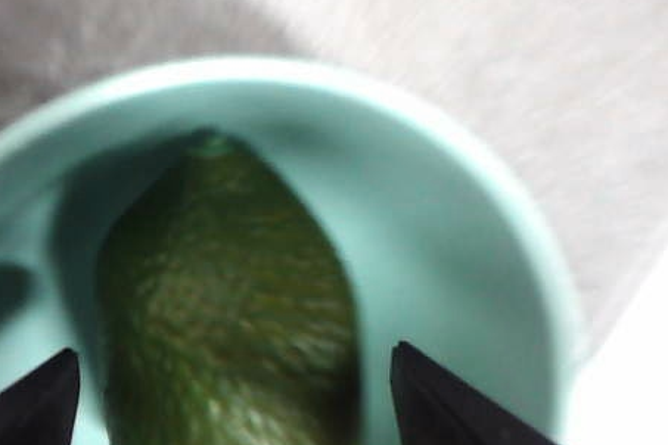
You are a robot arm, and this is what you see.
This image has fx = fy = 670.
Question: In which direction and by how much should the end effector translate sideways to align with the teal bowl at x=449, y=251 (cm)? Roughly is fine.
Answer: 4 right

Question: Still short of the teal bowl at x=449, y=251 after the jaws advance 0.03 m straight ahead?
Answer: No.

